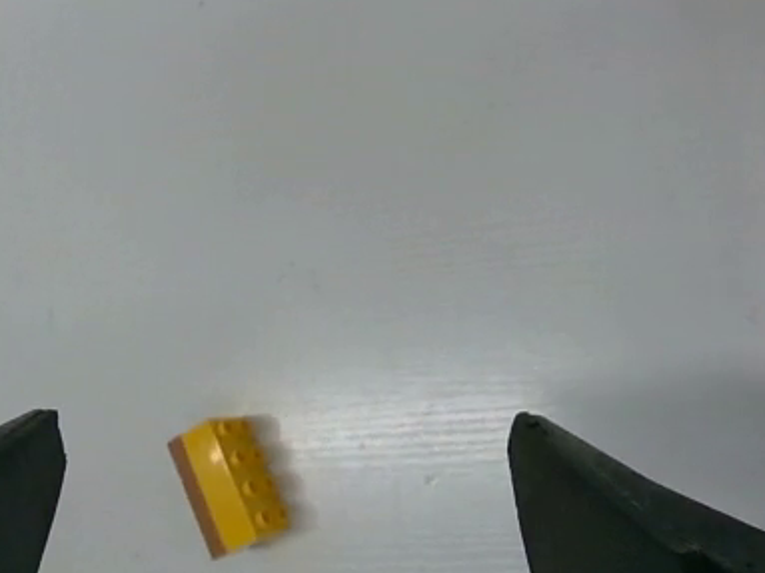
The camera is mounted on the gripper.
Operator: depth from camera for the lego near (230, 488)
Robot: 37.9 cm.
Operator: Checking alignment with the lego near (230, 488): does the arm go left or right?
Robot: Left.
